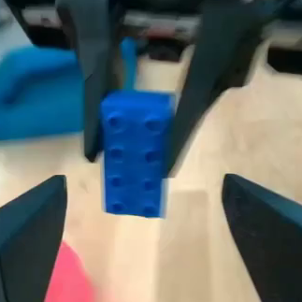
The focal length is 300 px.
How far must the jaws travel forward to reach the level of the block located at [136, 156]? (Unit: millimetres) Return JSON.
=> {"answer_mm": 37}
